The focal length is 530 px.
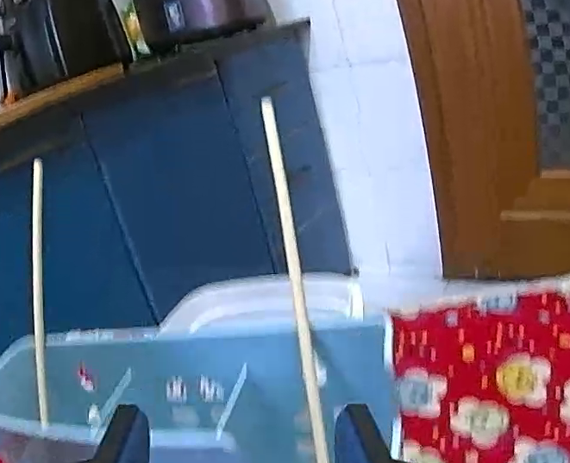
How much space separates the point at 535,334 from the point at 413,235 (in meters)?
1.206

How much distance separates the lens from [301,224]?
1.399 meters

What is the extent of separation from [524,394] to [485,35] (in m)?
1.074

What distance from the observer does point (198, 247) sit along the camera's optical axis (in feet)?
3.422

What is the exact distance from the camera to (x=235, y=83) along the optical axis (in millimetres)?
1147

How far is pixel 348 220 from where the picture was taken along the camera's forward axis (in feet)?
5.334

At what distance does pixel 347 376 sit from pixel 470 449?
0.452 feet

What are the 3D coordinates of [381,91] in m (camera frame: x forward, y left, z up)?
(1.386, -0.264, 0.380)

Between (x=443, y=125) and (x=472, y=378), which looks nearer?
(x=472, y=378)

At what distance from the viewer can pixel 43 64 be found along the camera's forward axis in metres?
0.953

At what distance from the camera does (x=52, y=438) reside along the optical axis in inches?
7.20

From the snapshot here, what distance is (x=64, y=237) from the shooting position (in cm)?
76.4

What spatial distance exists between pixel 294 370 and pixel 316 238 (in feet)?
4.125

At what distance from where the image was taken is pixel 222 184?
1111mm

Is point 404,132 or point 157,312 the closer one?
point 157,312

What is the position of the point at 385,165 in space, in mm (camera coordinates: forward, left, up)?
(1482, -288, 191)

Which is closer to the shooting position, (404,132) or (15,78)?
(15,78)

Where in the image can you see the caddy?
(202,420)
